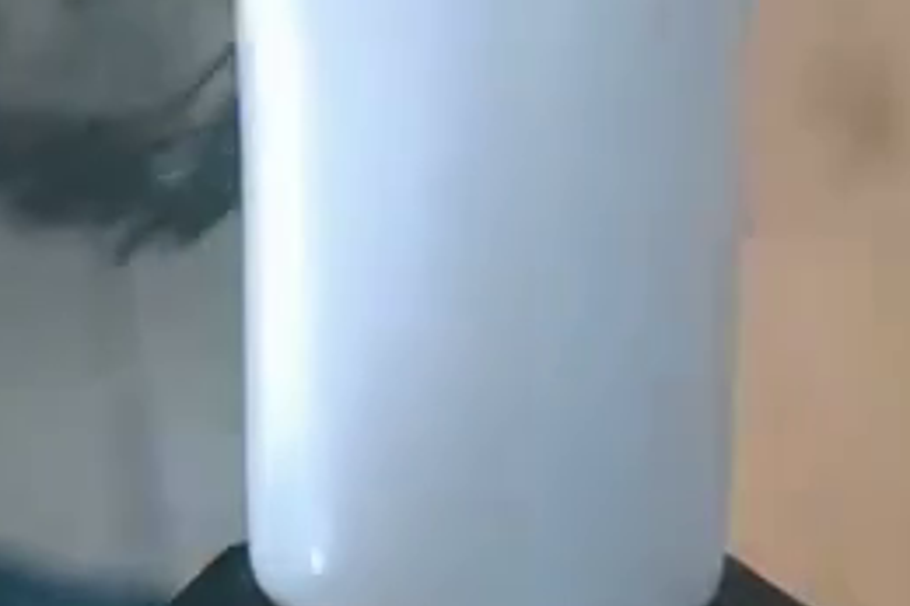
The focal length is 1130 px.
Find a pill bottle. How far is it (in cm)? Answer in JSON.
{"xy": [481, 320], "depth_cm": 7.4}
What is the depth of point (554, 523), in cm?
7.5
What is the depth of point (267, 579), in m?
0.09
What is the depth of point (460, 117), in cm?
7.4
